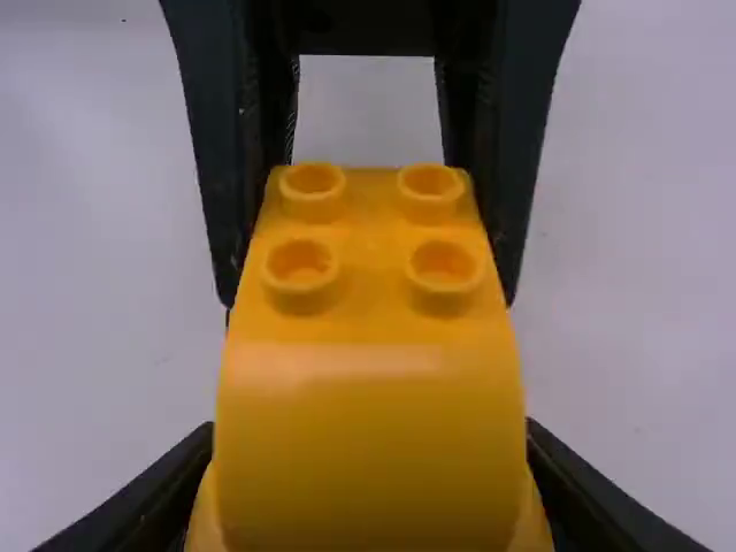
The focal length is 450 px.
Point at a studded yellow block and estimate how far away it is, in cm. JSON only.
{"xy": [369, 424], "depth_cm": 5.1}
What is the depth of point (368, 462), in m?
0.051
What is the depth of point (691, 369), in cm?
12.3
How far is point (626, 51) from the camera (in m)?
0.240
